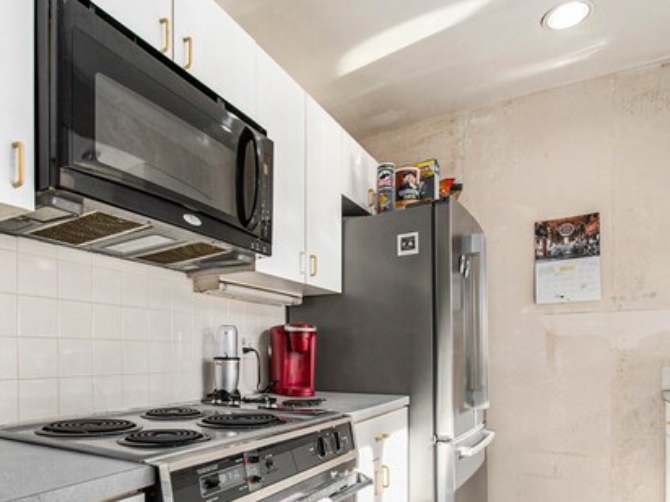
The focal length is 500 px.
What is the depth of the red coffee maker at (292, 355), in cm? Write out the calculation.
Opposite edges: (292, 324), (292, 396)
Real size: about 32.0 cm
Size in the image = 396 - 324 = 72 px
Distance from the camera = focal length * real size / size in the image = 500 * 32.0 / 72 = 222.2 cm
